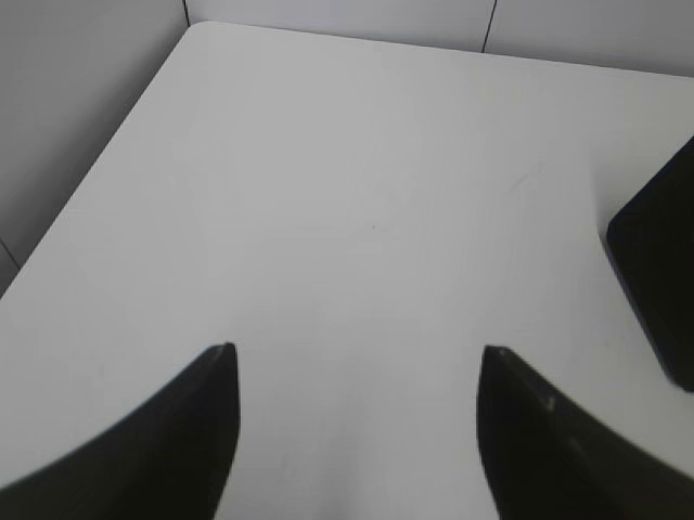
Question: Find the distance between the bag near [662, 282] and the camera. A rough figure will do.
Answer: About 14 in.

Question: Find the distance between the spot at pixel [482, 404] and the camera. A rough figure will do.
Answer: About 5 in.

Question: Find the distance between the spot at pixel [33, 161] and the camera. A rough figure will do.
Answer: About 16 in.

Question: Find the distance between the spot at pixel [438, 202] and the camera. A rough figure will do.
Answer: About 17 in.

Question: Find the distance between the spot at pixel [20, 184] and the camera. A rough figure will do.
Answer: About 16 in.

